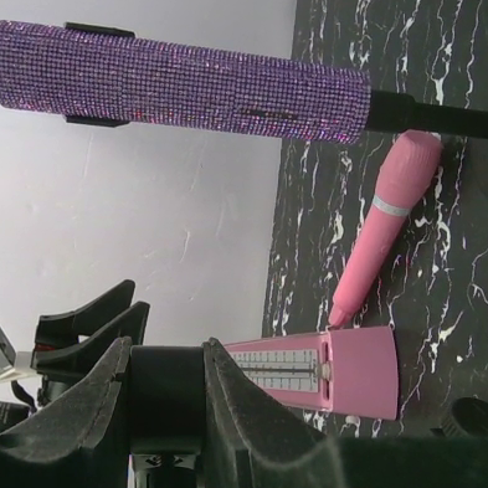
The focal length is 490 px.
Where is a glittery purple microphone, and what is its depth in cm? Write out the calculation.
Position in the image: (90, 73)
Opposite edges: (116, 125), (130, 33)
Size in the image = √((130 − 116)² + (125 − 33)²) = 93 px
True size ≈ 4.3 cm
Distance from the camera = focal length × true size ÷ size in the image = 490 × 4.3 ÷ 93 = 22.7 cm
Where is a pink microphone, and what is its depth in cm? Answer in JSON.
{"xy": [406, 173], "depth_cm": 42.4}
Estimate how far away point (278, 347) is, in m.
0.491
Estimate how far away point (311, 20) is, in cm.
73.2
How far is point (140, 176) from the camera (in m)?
0.852
